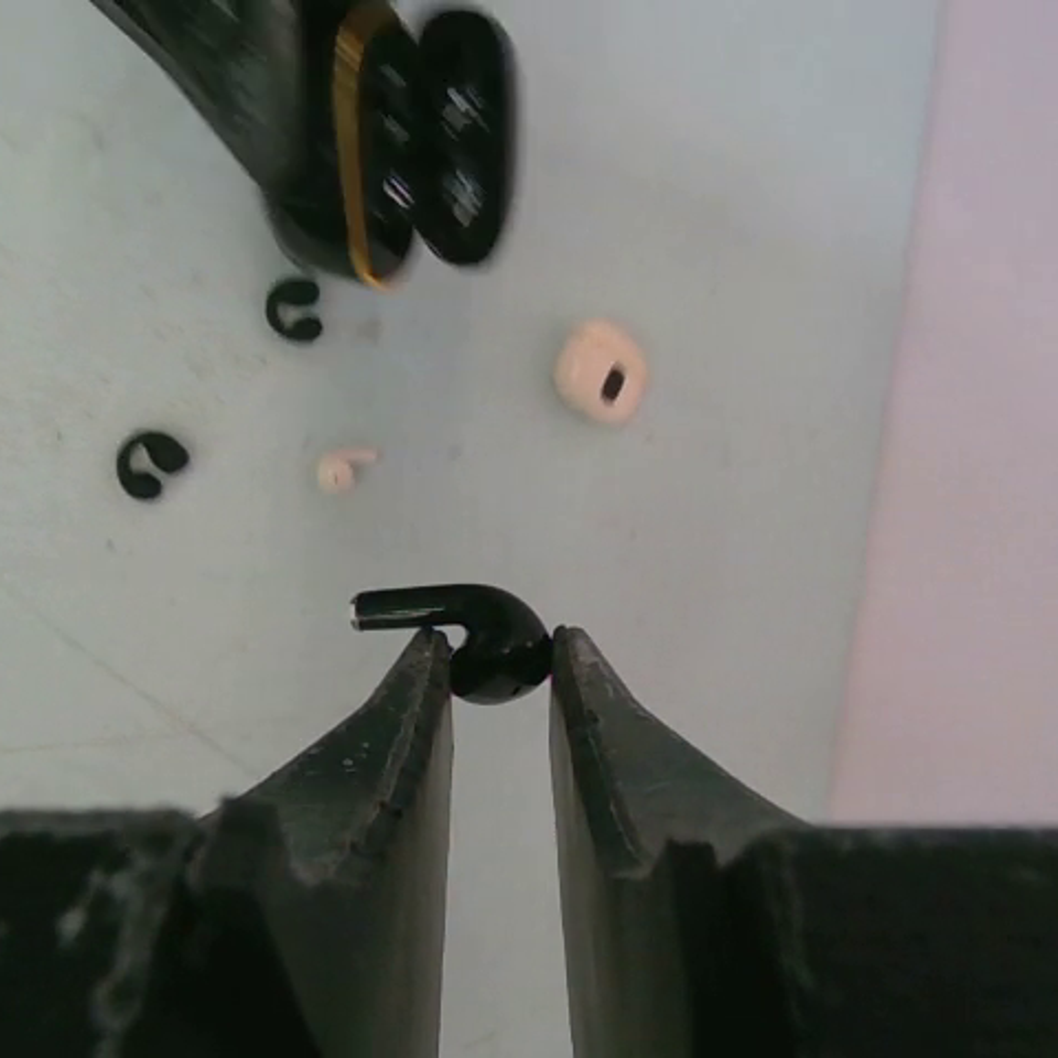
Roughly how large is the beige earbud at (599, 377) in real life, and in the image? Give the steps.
True size ~ 4.5 cm
Opposite edges: (581, 410), (625, 334)
Size in pixels = sqrt((625 - 581)**2 + (410 - 334)**2) = 88 px
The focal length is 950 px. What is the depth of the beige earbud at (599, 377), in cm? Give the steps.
Distance = focal length * true size / size in pixels = 950 * 4.5 / 88 = 48.6 cm
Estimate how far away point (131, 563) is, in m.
0.357
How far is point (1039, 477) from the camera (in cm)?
61.0
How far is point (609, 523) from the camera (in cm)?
52.0
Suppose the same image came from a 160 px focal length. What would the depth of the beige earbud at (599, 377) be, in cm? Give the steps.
Distance = focal length * true size / size in pixels = 160 * 4.5 / 88 = 8.2 cm
